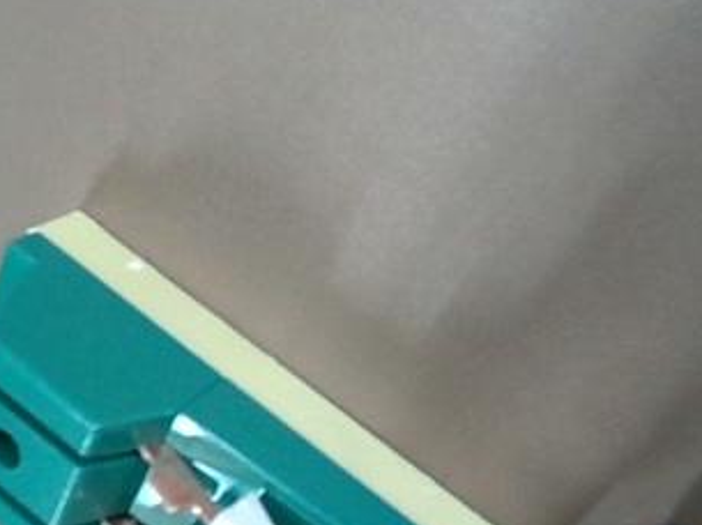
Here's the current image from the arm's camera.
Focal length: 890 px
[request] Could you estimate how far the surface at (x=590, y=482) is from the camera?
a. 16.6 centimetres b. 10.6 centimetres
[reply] a.
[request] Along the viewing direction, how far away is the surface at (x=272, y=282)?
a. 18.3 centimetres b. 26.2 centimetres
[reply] a.
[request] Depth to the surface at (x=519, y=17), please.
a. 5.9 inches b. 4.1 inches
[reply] a.
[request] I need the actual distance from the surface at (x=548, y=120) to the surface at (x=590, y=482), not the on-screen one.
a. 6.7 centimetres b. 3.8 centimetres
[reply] a.
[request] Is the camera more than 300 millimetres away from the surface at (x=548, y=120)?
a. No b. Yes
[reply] a.
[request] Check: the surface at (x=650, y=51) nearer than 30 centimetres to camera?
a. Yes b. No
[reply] a.
